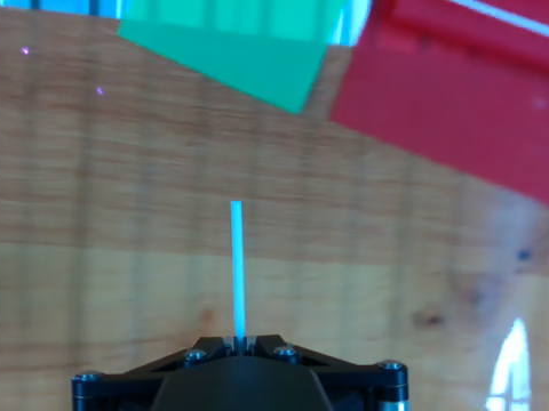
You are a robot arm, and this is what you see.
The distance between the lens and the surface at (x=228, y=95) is 37.7 centimeters.
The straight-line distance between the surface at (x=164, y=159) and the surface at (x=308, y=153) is 10.8 centimeters.
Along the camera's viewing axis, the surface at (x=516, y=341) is 43.4 centimeters out.
